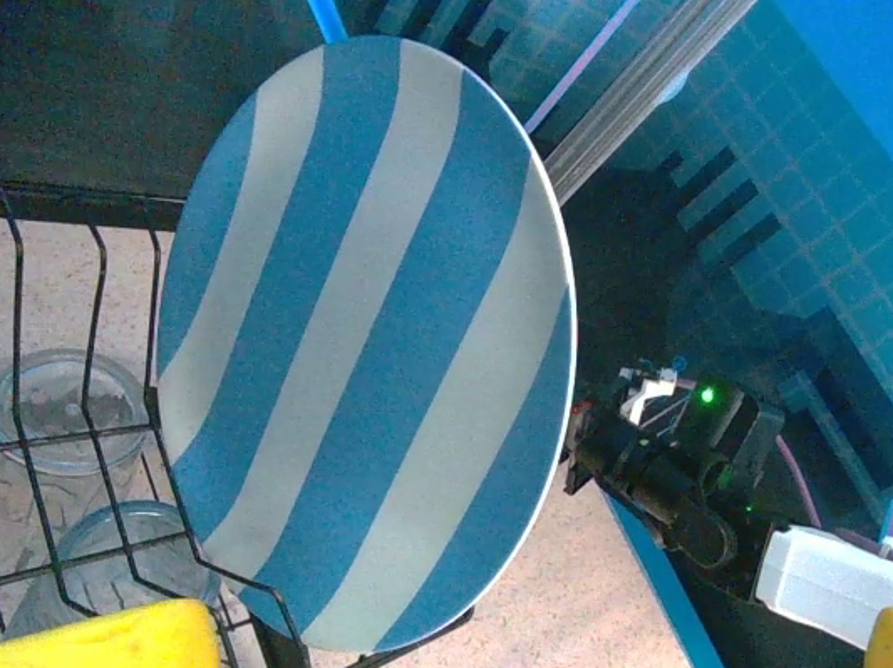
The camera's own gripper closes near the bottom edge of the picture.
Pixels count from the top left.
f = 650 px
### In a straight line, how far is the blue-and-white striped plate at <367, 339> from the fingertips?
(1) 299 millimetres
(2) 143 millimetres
2

